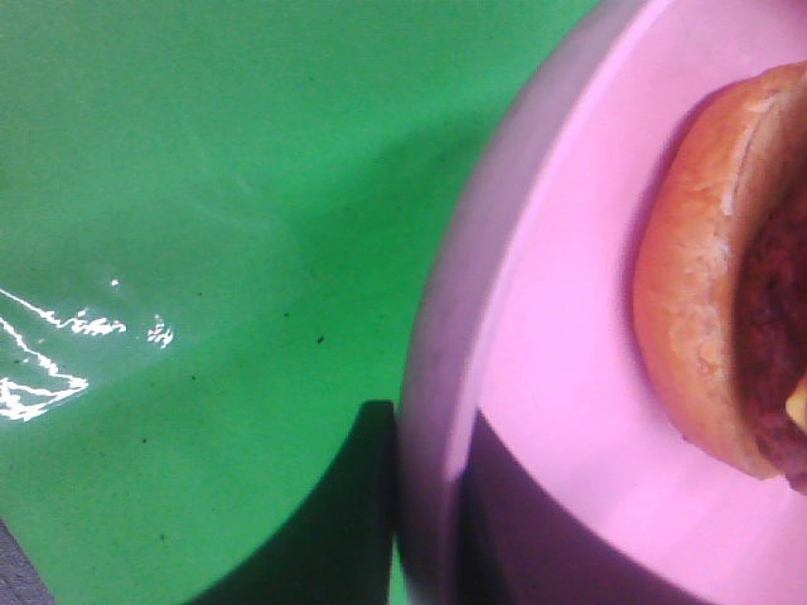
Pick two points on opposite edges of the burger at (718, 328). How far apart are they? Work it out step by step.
Real span ~ 8.4 cm
Edges: (718, 91), (718, 459)
Span in the image = 459 - 91 = 368 px
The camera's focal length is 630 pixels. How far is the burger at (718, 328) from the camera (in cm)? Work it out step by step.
Distance from the camera = focal length * real span / span in the image = 630 * 8.4 / 368 = 14.4 cm
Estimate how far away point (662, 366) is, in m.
0.146
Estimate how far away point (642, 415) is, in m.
0.158
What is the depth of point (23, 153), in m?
0.207
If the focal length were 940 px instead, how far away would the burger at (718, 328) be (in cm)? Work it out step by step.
Distance from the camera = focal length * real span / span in the image = 940 * 8.4 / 368 = 21.5 cm
